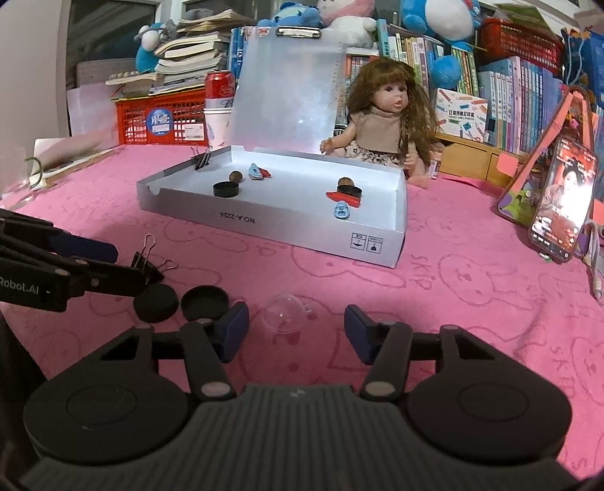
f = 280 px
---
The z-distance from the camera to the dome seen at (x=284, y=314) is 7.4 inches.
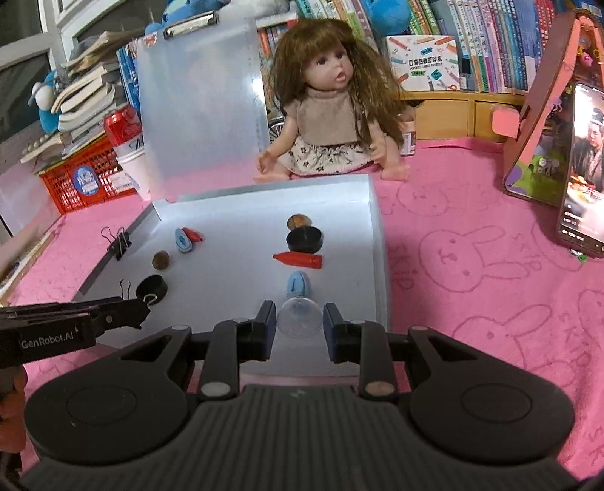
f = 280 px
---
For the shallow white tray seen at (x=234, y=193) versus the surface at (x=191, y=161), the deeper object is the surface at (x=191, y=161).
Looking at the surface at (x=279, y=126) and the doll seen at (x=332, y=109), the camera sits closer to the doll seen at (x=332, y=109).
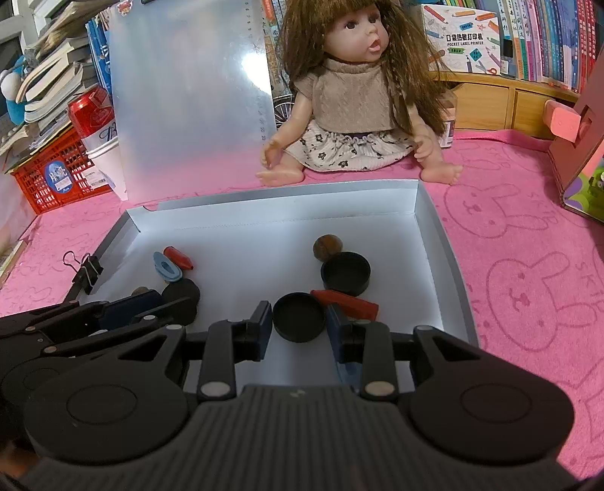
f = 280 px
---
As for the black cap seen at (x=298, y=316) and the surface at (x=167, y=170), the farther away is the surface at (x=167, y=170).
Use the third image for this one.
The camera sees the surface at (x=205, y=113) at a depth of 12.2 inches.
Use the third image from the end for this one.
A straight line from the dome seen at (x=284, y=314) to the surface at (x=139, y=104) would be 31.0 inches long.
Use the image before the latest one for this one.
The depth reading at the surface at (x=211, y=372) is 2.5 inches.
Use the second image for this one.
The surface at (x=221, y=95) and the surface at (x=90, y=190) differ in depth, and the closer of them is the surface at (x=221, y=95).
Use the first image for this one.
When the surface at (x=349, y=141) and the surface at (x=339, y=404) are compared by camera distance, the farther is the surface at (x=349, y=141).
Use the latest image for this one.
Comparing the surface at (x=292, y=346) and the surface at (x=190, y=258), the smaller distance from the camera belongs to the surface at (x=292, y=346).
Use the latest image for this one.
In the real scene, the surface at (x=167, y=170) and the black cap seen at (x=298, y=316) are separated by 10.9 inches, point to point.
